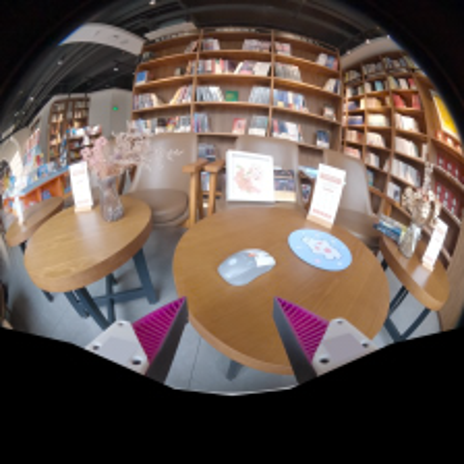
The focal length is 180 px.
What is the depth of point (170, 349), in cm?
9.3
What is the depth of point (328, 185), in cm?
55.8
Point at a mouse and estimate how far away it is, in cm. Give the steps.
Pixel: (241, 268)
Opposite edges: (238, 253), (253, 278)
Apparent size = √((253 - 238)² + (278 - 253)²) = 29 px
True size ≈ 5.8 cm
Depth = focal length · true size / apparent size = 180 · 5.8 / 29 = 36.0 cm
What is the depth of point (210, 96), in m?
1.590
